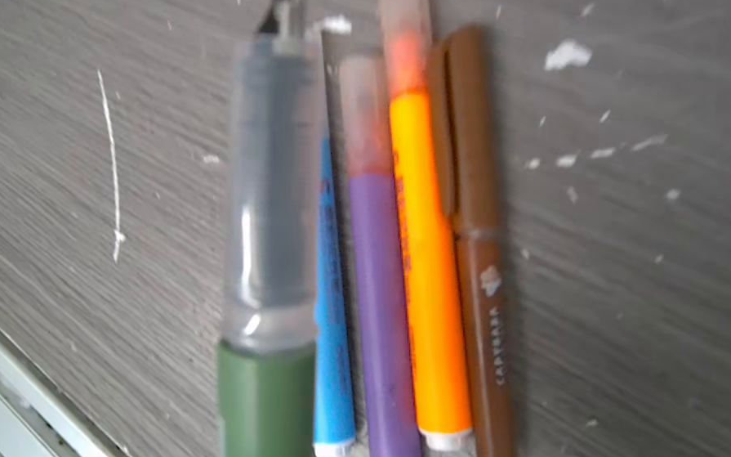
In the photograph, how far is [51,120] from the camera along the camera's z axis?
0.233m

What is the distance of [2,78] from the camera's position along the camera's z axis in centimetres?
24.5

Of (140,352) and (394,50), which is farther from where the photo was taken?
(140,352)

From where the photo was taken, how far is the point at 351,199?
0.175m

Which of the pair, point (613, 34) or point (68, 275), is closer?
point (613, 34)

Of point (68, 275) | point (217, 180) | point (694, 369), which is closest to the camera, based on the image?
point (694, 369)

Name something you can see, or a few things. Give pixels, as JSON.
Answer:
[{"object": "stiff-looking green pen", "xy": [266, 434]}]

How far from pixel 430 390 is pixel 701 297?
7.2 cm

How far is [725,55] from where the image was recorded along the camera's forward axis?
16.0cm

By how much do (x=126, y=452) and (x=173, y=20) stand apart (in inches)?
6.58

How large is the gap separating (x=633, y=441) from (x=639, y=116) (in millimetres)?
81

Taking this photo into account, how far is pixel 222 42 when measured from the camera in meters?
0.207

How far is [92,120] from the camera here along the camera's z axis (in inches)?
8.87

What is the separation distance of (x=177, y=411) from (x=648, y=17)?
0.196 meters

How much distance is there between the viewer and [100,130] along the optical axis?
0.224m

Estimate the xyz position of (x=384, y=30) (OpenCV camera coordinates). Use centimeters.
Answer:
(0.4, -5.9, 17.7)

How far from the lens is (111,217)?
8.65 inches

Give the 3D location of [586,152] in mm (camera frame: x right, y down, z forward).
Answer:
(59, -20, 168)
